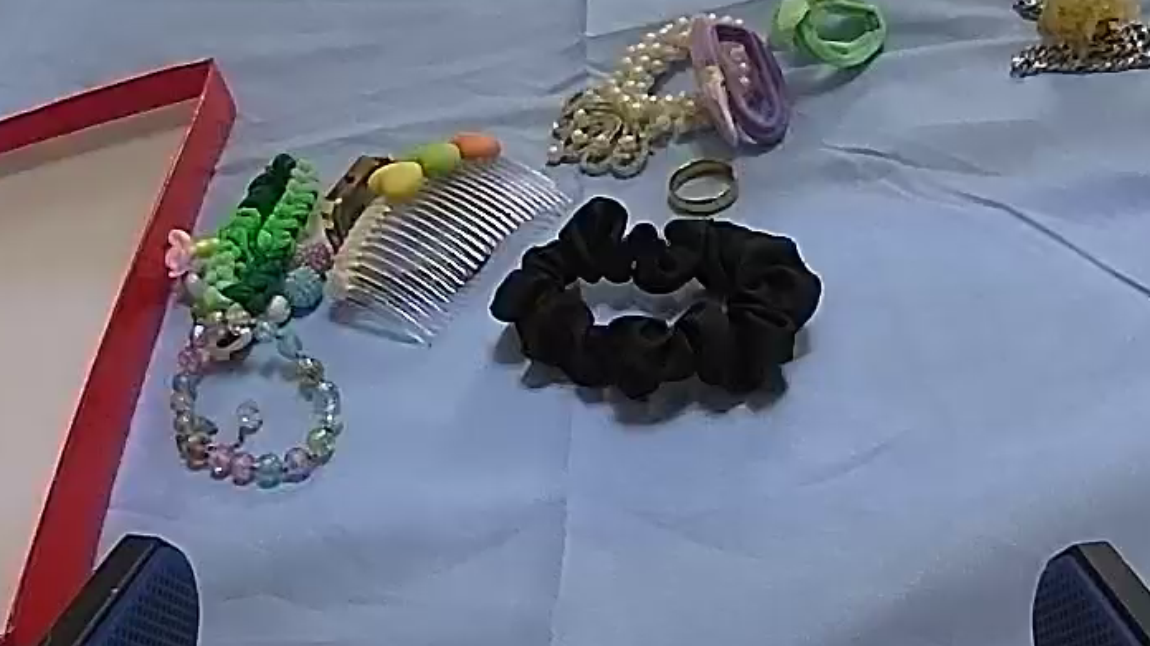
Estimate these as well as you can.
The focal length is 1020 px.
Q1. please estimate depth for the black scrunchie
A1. 26.6 centimeters

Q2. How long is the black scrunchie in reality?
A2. 8.4 centimeters

